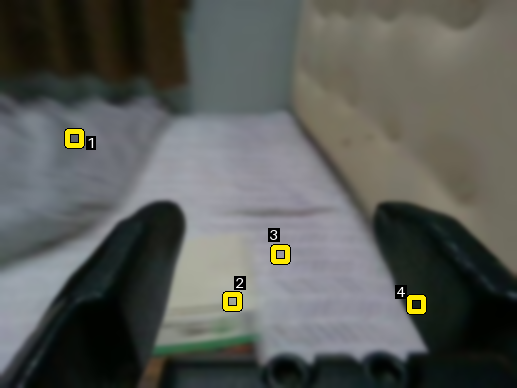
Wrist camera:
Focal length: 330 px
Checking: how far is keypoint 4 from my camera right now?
7.9 centimetres
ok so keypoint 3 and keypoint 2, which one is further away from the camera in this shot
Keypoint 3
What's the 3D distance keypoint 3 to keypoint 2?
11.0 centimetres
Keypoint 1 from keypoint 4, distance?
89.4 centimetres
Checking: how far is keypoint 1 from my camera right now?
80.5 centimetres
